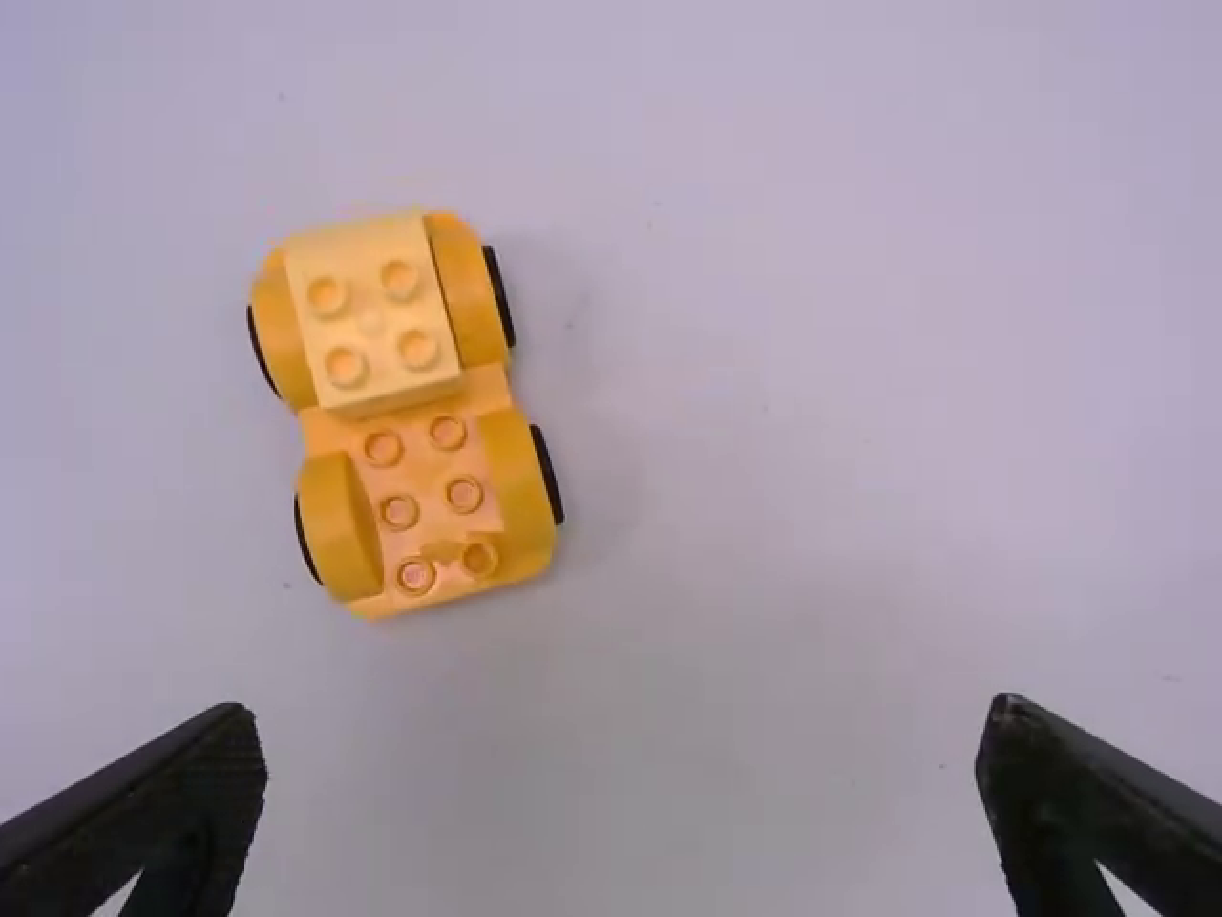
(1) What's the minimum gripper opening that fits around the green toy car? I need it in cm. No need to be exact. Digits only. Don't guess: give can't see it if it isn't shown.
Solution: can't see it
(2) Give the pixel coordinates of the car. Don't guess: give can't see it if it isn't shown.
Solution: column 405, row 409
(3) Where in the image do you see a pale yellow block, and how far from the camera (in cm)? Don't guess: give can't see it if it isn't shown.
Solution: column 377, row 316, 17 centimetres
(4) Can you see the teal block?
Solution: Nope.
